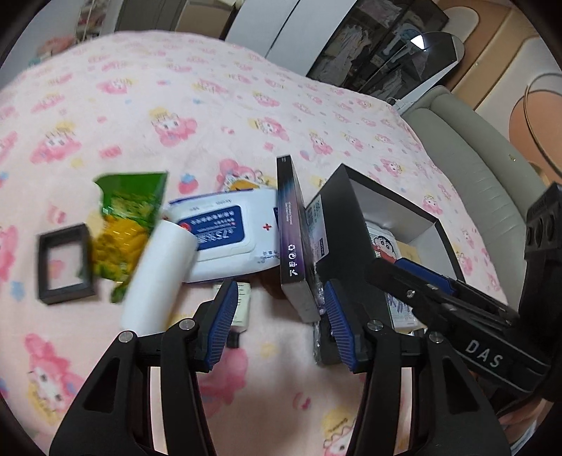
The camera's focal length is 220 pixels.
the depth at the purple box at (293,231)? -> Roughly 18.2 centimeters.
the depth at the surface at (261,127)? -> Roughly 41.4 centimeters.
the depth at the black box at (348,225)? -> Roughly 23.5 centimeters.
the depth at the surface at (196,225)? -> Roughly 21.0 centimeters.
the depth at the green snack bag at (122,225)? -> Roughly 16.3 centimeters.
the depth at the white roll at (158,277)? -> Roughly 14.8 centimeters.
